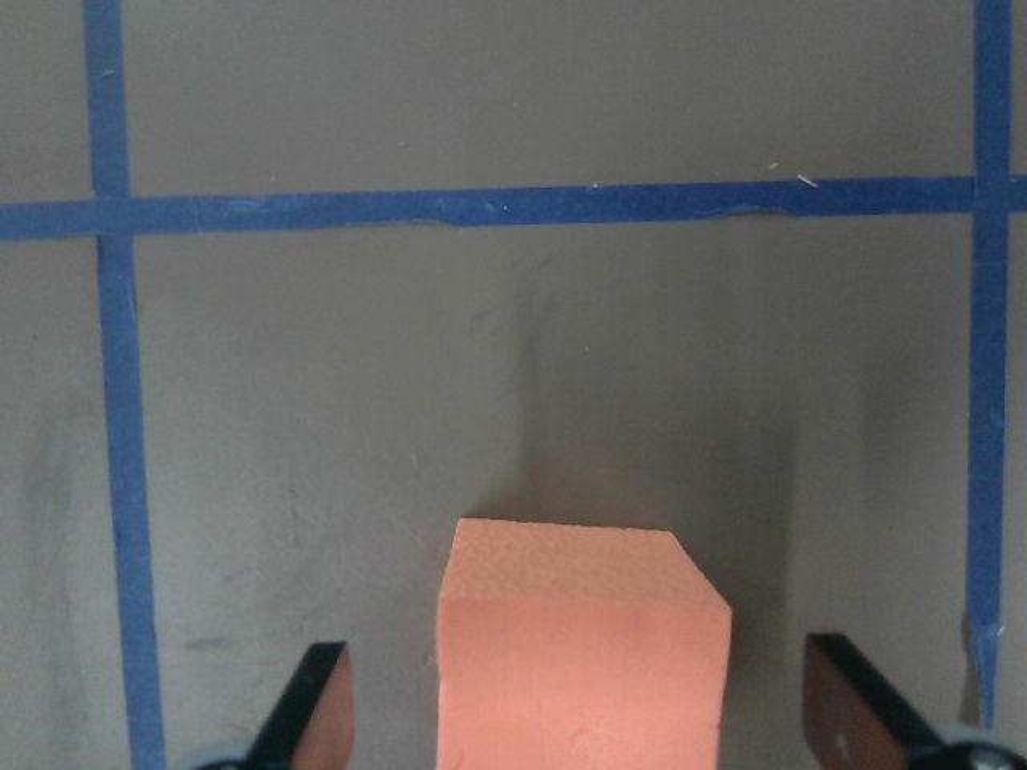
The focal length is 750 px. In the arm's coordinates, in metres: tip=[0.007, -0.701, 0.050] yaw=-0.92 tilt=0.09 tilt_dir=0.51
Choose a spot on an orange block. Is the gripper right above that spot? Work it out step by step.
Orange block: pixel (586, 634)
Spot straight below the gripper: (572, 655)
Gap right in the picture ~ 0.002 m
Gap up in the picture ~ 0.009 m
Picture right, in the arm's axes = (cos(yaw), sin(yaw)) = (cos(-0.92), sin(-0.92)) = (0.606, -0.796)
Picture up, in the arm's axes = (-sin(yaw), cos(yaw)) = (0.796, 0.606)
Move = gap right * picture right + gap up * picture up = 0.002 * (0.606, -0.796) + 0.009 * (0.796, 0.606) = (0.008, 0.004) m
Goal = tip + move = (0.007, -0.701) + (0.008, 0.004) = (0.015, -0.697) m
Distance to move = sqrt(0.008**2 + 0.004**2) = 0.009 m
Lined up (within 0.02 m)? 0.009 < 0.02, so yes
